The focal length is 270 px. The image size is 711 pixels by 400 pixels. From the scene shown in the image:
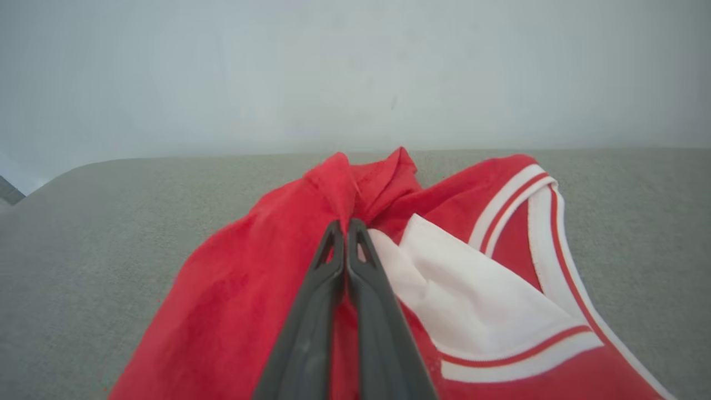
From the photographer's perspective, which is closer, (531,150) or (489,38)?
(531,150)

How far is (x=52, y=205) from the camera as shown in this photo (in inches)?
13.29

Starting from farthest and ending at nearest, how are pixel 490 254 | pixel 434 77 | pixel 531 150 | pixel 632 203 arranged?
pixel 434 77, pixel 531 150, pixel 632 203, pixel 490 254

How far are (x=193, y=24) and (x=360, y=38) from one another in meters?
0.253

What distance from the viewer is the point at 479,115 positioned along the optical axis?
0.400 metres

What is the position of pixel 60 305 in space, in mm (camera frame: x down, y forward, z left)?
(87, 207, 241)

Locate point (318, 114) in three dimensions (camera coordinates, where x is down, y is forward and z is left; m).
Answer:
(-0.140, 0.452, 0.062)

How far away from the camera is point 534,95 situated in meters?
0.366

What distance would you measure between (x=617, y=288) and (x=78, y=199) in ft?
1.792

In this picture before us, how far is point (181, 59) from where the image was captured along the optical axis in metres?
0.434

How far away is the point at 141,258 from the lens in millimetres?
231

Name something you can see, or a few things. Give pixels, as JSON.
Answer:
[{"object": "garment", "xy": [250, 288]}]

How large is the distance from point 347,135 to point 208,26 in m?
0.261

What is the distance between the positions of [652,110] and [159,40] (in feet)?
2.387

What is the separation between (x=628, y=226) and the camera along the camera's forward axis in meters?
0.189

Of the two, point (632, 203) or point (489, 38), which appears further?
point (489, 38)

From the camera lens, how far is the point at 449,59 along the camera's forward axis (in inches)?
14.11

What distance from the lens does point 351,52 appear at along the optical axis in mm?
378
